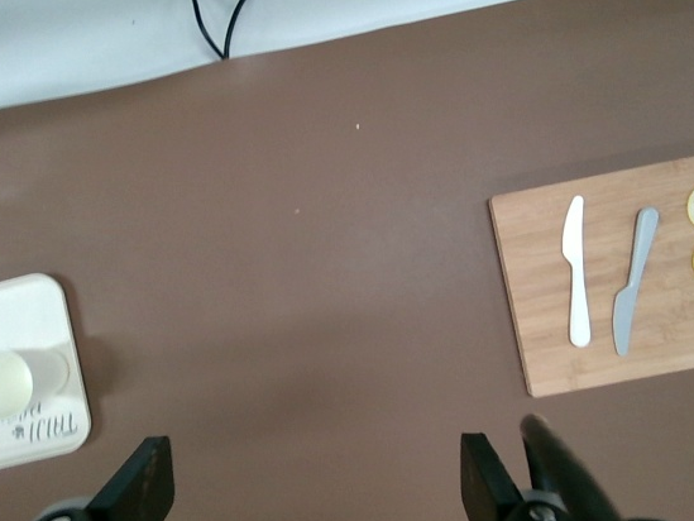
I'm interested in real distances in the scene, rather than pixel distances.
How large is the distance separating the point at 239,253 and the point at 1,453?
384mm

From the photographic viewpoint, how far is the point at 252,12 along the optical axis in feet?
2.00

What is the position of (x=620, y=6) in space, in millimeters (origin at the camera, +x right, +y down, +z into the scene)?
(331, -307, 588)

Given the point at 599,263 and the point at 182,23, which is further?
the point at 182,23

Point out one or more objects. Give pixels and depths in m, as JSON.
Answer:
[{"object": "cup", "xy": [4, 382], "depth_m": 0.534}]

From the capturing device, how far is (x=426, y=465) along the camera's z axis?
0.58 metres

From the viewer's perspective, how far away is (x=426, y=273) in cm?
58.6

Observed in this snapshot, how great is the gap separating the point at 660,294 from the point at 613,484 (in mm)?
229

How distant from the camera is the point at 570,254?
22.27 inches

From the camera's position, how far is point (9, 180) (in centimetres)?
61.6

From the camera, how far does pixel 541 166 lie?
585 millimetres

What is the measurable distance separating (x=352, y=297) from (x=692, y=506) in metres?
0.46

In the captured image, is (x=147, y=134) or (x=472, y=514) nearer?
(x=472, y=514)

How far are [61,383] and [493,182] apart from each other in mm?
577

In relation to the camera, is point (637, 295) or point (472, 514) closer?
point (472, 514)

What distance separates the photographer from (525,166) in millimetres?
586

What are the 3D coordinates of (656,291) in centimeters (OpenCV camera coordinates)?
(35.8, 3.6, 56.0)

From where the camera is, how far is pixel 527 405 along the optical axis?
57.3cm
